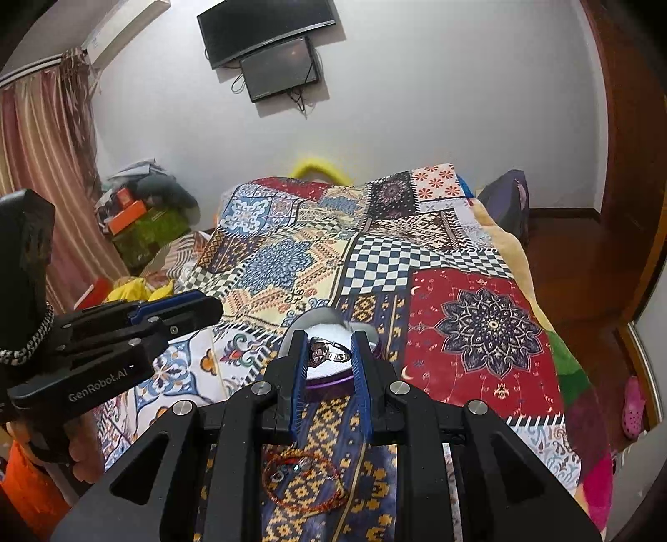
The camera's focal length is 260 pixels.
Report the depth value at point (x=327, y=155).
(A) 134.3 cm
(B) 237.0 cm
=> (A)
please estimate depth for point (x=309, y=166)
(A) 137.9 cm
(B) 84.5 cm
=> (A)
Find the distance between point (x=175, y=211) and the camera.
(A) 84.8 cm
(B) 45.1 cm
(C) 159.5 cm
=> (C)
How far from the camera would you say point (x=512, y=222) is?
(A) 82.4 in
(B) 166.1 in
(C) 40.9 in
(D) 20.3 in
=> (C)
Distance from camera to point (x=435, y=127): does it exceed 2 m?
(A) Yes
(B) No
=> (B)
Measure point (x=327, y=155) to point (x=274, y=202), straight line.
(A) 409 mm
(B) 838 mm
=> (B)
